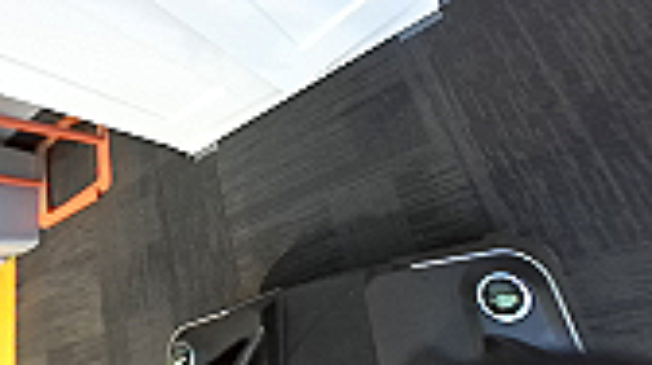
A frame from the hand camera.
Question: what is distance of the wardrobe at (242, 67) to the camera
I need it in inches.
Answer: About 31.6 inches.

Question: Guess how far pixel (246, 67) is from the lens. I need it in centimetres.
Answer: About 80.6 centimetres from the camera.

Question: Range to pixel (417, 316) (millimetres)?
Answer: That's 447 millimetres.

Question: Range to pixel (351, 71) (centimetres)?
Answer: Its depth is about 88.0 centimetres.

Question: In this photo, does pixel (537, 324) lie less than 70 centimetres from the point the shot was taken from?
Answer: yes

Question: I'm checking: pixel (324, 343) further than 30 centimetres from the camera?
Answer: yes

